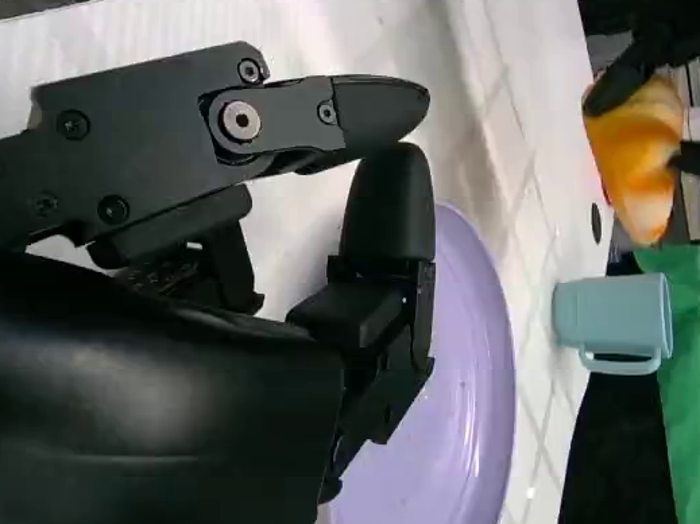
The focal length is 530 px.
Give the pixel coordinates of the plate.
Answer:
(457,455)

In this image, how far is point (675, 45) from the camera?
31.5cm

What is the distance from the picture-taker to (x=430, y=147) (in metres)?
0.35

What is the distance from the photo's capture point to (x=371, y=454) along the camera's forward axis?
25.8cm

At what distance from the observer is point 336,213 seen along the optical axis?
0.27 m
